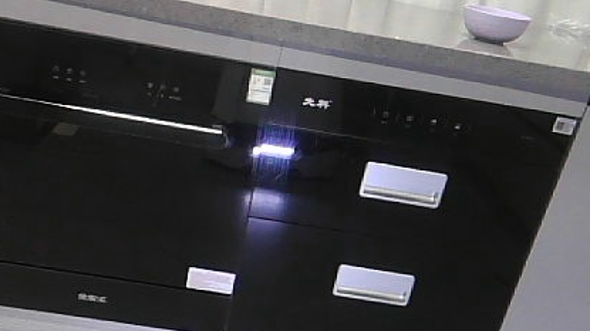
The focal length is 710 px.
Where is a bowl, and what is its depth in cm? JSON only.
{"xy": [491, 24], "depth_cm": 136.8}
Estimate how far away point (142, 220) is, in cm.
142.9
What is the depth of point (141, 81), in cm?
131.2
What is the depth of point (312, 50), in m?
1.282
